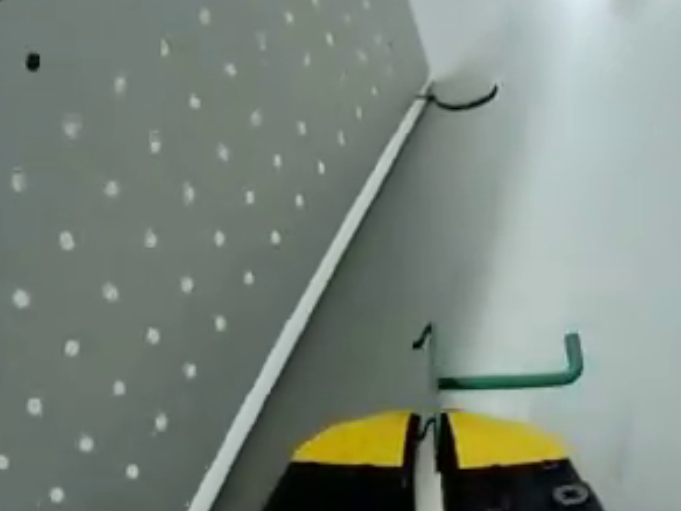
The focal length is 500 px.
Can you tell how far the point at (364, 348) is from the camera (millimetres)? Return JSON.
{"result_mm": 235}
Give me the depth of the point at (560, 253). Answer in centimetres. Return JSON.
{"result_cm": 22.6}
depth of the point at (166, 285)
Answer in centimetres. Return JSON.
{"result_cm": 18.5}
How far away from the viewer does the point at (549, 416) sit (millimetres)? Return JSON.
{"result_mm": 176}
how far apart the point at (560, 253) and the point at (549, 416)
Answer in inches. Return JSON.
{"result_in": 3.4}
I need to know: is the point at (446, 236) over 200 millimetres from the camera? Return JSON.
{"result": true}
